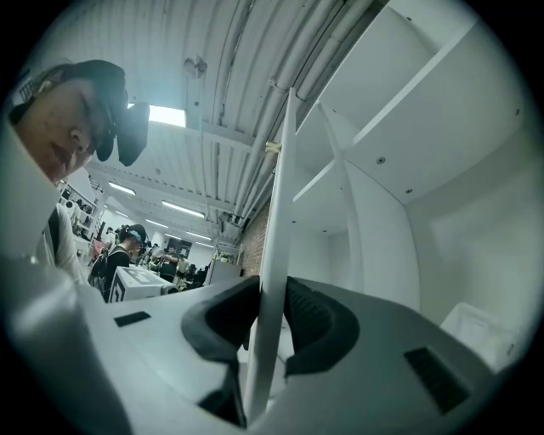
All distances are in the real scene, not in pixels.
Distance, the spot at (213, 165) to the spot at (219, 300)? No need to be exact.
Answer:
2.2 m.
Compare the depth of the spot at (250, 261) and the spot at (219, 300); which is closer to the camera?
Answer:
The spot at (219, 300).
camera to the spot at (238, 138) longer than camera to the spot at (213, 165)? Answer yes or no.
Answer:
No.
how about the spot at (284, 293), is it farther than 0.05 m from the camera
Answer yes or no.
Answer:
Yes.
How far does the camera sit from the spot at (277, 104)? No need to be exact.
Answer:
0.7 m.
